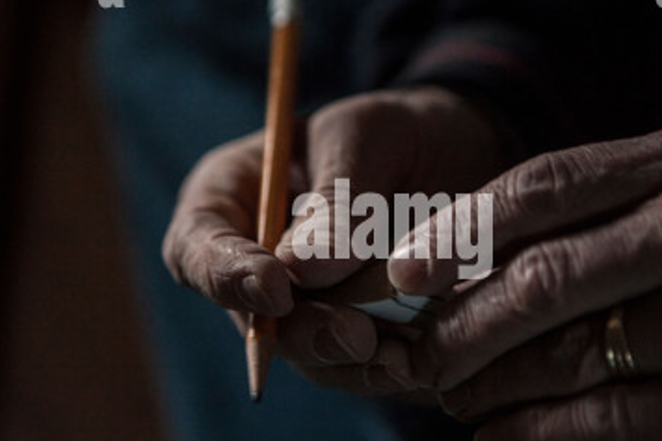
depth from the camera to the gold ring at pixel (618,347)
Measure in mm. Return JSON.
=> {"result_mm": 408}
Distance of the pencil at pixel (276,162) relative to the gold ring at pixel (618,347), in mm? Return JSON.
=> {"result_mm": 136}
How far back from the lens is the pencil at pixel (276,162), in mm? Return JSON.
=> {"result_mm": 456}
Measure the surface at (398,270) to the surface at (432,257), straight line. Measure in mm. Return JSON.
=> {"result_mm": 11}
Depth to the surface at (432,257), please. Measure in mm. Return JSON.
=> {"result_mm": 401}
